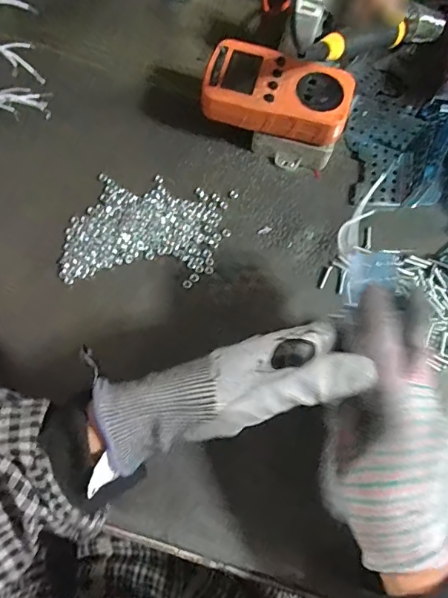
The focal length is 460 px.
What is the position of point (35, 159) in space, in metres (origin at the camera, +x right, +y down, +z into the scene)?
(-0.177, -0.131, 0.429)

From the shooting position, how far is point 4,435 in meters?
0.26

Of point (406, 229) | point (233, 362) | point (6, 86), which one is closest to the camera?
point (233, 362)

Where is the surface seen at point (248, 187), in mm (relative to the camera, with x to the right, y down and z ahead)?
(24, -108, 442)

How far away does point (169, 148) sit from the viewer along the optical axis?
17.55 inches

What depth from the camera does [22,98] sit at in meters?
0.39

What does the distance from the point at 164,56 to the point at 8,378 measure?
35.6 centimetres

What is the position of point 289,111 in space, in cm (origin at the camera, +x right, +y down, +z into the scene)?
(5.6, -16.0, 39.0)

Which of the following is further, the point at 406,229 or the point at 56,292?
the point at 406,229

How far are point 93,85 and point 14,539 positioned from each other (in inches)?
15.96

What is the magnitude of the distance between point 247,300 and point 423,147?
0.764 feet

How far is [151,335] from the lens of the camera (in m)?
0.39

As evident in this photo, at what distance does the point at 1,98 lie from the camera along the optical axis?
386 mm

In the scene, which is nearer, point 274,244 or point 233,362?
point 233,362

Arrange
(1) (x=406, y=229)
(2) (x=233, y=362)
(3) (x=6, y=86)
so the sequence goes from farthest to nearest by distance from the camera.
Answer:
(1) (x=406, y=229)
(3) (x=6, y=86)
(2) (x=233, y=362)

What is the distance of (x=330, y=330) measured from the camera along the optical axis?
28.9cm

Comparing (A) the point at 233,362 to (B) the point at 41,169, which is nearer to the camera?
(A) the point at 233,362

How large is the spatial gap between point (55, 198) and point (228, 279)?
0.18m

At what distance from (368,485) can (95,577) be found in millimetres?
264

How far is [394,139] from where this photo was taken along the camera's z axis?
454mm

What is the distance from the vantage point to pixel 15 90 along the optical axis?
0.39 meters

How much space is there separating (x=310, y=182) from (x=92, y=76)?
24.6 cm

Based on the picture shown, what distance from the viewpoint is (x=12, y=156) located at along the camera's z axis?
43.0cm
